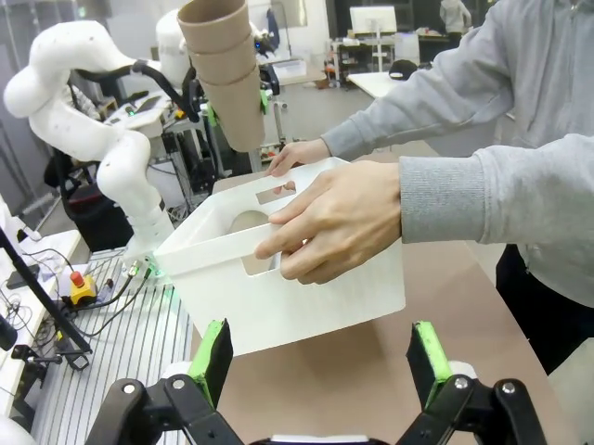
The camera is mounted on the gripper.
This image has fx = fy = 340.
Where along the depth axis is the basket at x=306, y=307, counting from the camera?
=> Around 38.8 cm
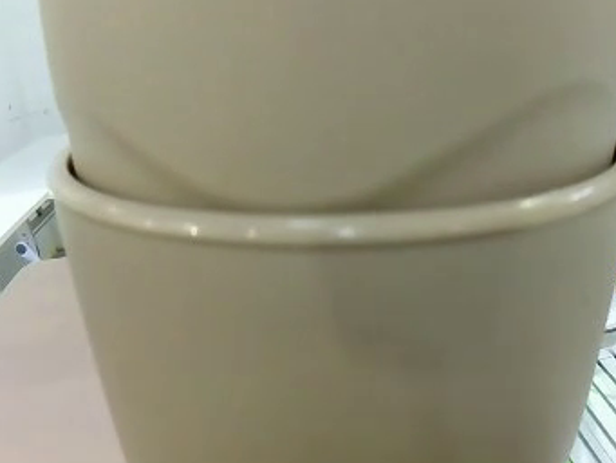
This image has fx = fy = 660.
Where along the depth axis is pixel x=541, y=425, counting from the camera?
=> Around 7.7 cm
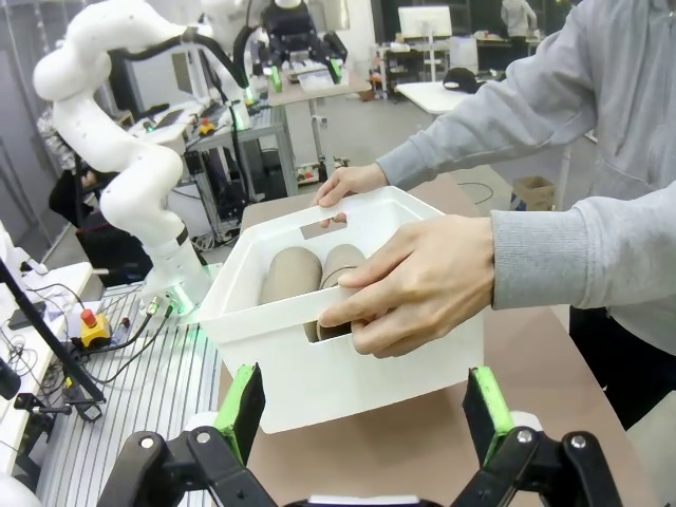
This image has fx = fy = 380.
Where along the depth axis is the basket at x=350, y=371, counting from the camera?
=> Around 36.0 cm
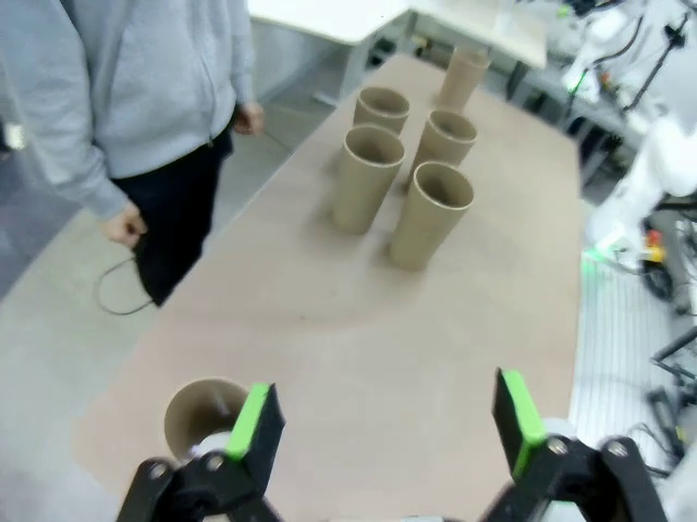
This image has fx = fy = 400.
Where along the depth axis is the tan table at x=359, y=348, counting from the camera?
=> Around 52.0 cm
